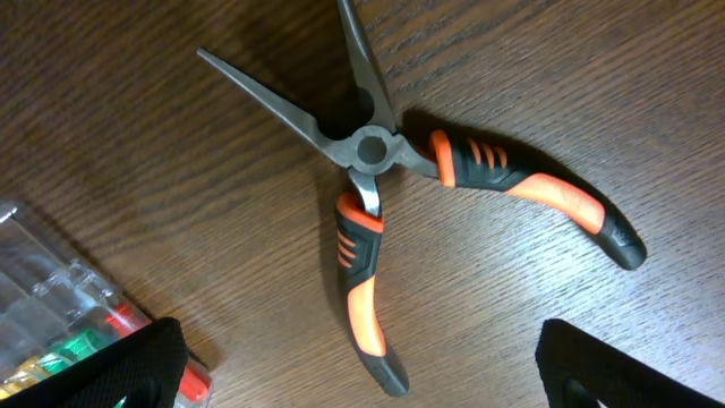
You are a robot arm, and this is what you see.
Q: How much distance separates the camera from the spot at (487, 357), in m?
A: Somewhere near 0.170 m.
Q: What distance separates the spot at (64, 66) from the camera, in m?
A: The spot at (64, 66) sits about 0.120 m away.
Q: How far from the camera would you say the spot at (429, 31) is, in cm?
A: I'd say 11.7 cm.
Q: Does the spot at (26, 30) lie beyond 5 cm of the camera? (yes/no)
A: yes
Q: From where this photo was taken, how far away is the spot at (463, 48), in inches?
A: The depth is 4.7 in.
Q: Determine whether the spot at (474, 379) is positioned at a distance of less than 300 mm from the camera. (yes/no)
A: yes
